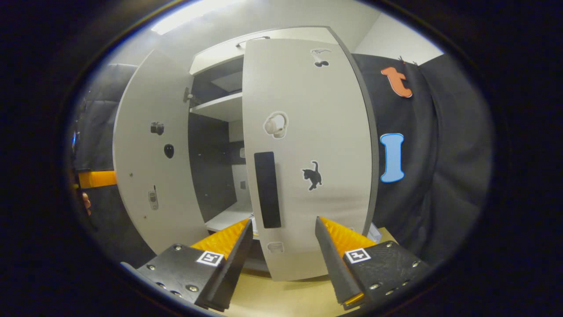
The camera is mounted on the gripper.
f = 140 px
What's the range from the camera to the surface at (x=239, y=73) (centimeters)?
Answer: That's 42 centimeters.
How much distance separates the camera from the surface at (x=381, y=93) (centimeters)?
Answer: Depth: 59 centimeters.
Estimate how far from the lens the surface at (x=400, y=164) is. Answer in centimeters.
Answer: The surface at (x=400, y=164) sits about 60 centimeters away.
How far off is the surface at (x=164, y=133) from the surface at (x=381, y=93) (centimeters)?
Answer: About 102 centimeters.
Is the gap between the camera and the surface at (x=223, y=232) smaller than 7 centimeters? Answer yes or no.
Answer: no
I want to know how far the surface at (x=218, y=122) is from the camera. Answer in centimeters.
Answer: Depth: 54 centimeters.
